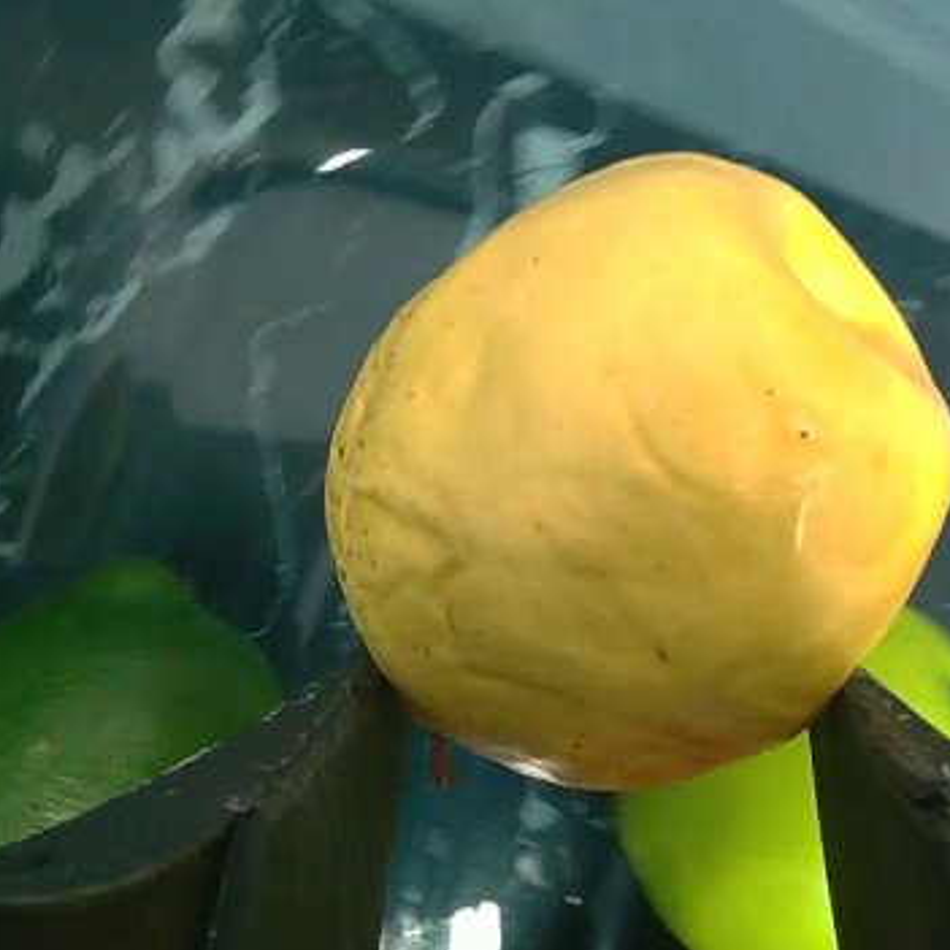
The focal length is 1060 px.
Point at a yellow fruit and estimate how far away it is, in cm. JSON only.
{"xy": [642, 458], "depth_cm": 10.1}
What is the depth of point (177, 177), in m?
0.229
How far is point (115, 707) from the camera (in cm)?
16.2
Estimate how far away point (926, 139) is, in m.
0.268
